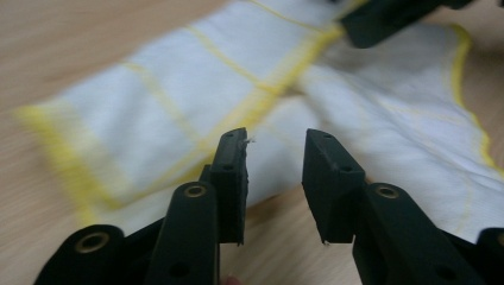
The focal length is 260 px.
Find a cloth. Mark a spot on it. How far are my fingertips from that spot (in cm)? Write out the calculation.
Where the fingertips would meet: at (274, 159), depth: about 11.4 cm
Cloth: at (411, 152), depth: about 12.9 cm
Forward = object depth - fingertip depth = 12.9 - 11.4 = 1.5 cm
Right of the fingertips: about 7.1 cm
Down from the fingertips: about -0.3 cm
Total distance = sqrt(forward^2 + right^2 + down^2) = sqrt(1.5^2 + 7.1^2 + (-0.3)^2) = 7.3 cm
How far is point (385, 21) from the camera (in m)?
0.106
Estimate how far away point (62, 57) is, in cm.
17.5
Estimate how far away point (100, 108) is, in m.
0.152
